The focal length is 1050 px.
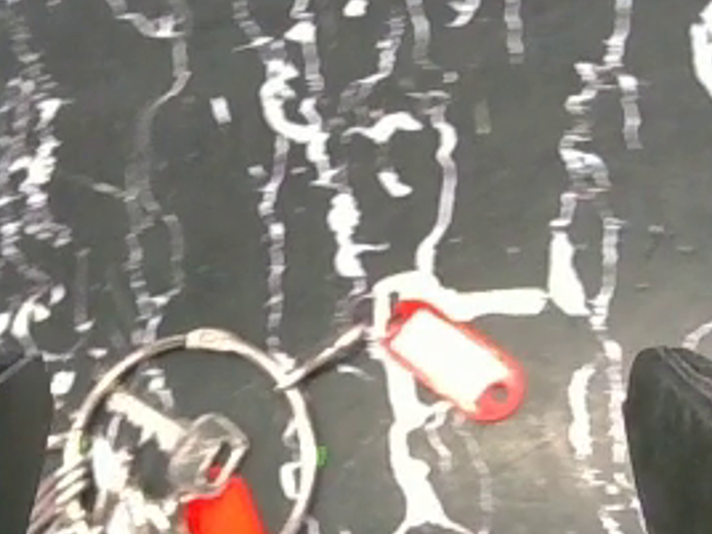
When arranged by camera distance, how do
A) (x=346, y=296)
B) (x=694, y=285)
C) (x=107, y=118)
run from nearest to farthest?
(x=694, y=285)
(x=346, y=296)
(x=107, y=118)

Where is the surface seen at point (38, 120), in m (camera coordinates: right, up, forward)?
(-0.116, 0.054, 0.382)

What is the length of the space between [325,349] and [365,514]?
0.052 metres

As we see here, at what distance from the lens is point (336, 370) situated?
333 millimetres

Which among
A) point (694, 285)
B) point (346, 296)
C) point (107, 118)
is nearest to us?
point (694, 285)

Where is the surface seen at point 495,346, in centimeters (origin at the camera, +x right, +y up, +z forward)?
(4.3, -2.4, 32.4)

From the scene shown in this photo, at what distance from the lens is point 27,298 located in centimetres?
36.4

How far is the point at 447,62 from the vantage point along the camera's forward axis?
1.155ft

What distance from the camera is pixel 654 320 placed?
0.315 metres

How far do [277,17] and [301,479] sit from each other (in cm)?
16.2

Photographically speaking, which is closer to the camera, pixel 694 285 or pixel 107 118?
pixel 694 285

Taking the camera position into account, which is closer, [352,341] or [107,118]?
[352,341]

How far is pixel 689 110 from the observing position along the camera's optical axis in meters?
0.329

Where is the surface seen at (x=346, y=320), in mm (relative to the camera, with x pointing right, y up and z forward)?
(-3, -17, 336)

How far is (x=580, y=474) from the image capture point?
309 millimetres

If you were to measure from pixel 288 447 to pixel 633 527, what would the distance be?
0.349ft

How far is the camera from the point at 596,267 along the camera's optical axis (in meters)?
0.323

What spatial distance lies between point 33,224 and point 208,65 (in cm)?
8.4

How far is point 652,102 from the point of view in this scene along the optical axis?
33.3cm

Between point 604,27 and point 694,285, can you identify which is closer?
point 694,285

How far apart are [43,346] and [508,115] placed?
0.575 ft

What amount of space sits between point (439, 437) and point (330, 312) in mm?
53

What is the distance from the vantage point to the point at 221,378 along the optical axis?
0.341m
